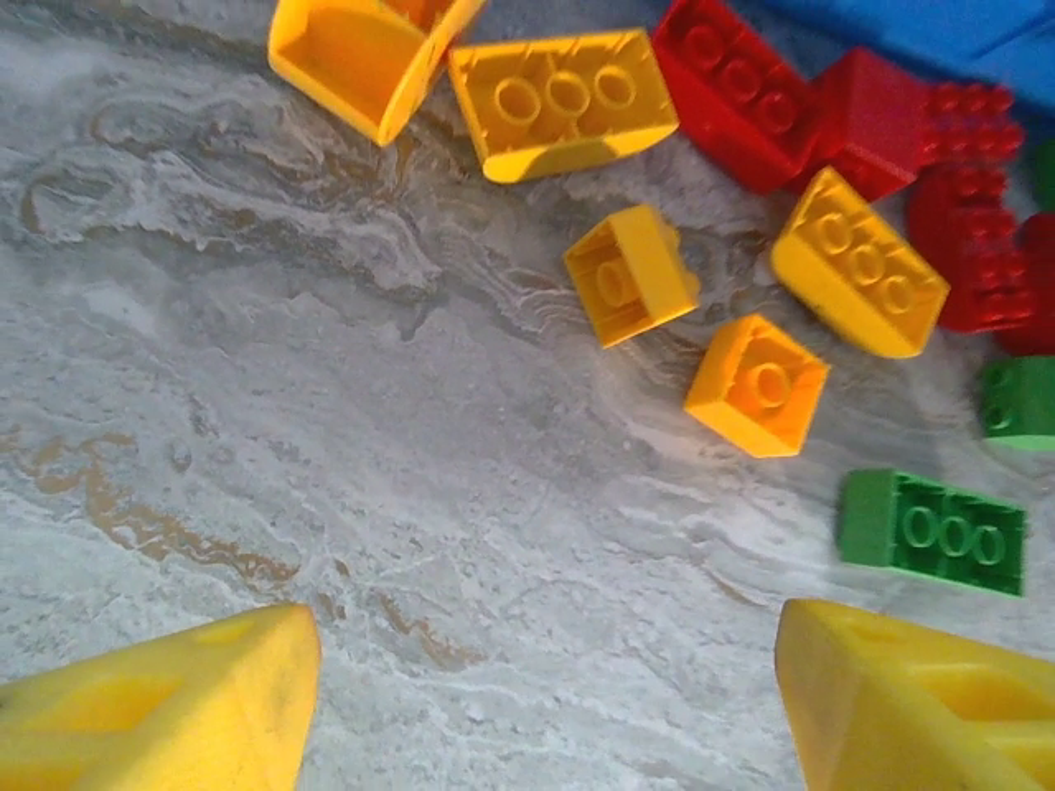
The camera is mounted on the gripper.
<question>If the image is revealed gradually from the bottom up, which of the small yellow block near (x=841, y=259) or the red lego near (x=749, y=111) appears first?</question>
<answer>The small yellow block.</answer>
<question>Suppose the image is rotated 180 degrees. Which of the small yellow block near (x=841, y=259) or the orange lego near (x=760, y=383) would end up nearer the top edge?</question>
<answer>The orange lego.</answer>
<question>Tearing strips off a print of this image starting at its bottom, which of the green brick near (x=907, y=523) or the red lego near (x=749, y=111) is torn away first?</question>
<answer>The green brick.</answer>
<question>If something struck the green brick near (x=907, y=523) on its left as seen in the photo, would the green brick near (x=907, y=523) move toward the edge or the middle of the frame?</question>
<answer>The edge.</answer>
